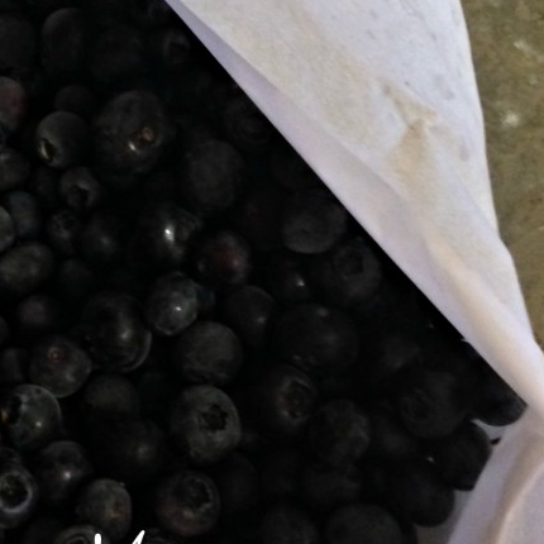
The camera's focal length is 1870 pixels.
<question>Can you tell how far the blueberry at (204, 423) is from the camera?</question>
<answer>299 mm</answer>
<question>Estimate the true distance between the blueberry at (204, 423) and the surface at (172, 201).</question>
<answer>40 mm</answer>
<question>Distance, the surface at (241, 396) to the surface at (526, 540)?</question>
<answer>54 mm</answer>
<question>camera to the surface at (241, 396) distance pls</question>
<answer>309 mm</answer>
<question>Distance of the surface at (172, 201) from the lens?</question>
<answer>318 mm</answer>
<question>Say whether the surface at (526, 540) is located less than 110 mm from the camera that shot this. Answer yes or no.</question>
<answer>no</answer>
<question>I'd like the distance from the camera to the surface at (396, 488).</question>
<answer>300 mm</answer>
